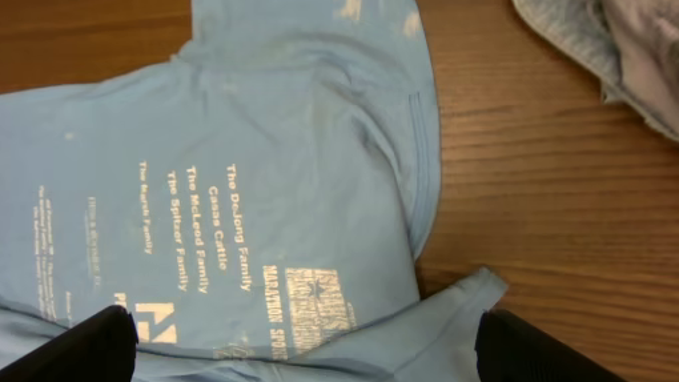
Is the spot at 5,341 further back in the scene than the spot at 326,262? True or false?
true
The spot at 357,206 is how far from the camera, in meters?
0.360
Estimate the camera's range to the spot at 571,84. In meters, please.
0.331
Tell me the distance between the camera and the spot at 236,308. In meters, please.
0.379
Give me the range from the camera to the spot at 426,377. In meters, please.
0.349
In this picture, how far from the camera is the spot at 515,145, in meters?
0.338
